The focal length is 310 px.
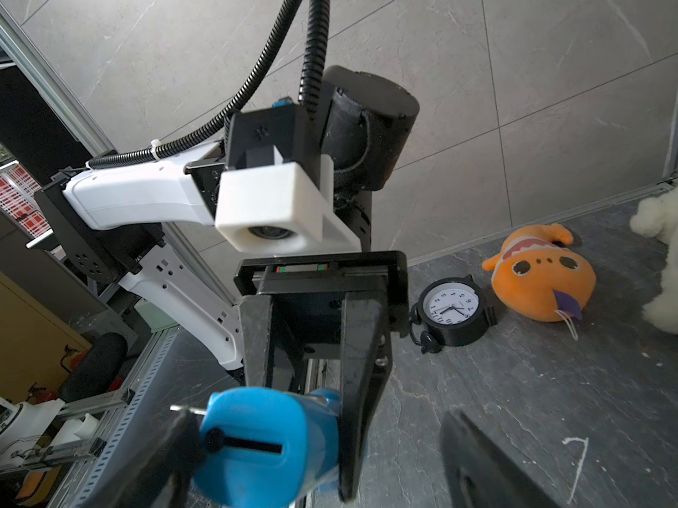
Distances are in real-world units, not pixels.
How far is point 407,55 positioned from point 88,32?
1.813ft

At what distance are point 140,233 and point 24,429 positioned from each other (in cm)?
72.6

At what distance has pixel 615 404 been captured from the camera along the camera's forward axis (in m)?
0.362

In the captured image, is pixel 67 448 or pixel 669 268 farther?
pixel 67 448

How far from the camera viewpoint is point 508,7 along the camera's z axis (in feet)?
1.569

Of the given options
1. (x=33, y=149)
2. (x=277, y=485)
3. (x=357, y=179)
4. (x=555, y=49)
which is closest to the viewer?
(x=277, y=485)

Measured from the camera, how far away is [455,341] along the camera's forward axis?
0.486 metres

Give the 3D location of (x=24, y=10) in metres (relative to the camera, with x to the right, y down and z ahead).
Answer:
(-0.536, -0.389, 0.487)

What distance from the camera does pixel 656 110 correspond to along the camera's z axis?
547mm

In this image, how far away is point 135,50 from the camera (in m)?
0.517

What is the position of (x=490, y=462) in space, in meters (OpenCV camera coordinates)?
(0.035, 0.045, 0.074)

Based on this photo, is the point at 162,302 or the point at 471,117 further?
the point at 471,117

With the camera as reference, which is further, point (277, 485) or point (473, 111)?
point (473, 111)

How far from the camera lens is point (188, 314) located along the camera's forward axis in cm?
42.1

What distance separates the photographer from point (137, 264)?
37.4cm

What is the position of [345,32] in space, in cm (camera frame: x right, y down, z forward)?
(1.0, -34.3, 50.4)

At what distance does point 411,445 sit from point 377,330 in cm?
34.6

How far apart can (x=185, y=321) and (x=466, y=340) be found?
418 mm

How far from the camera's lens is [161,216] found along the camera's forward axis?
28.0 centimetres

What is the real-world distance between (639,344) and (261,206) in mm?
505

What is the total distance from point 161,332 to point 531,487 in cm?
101.5

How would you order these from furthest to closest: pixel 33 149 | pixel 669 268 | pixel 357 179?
pixel 33 149 → pixel 669 268 → pixel 357 179

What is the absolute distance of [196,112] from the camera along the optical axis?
57.0cm
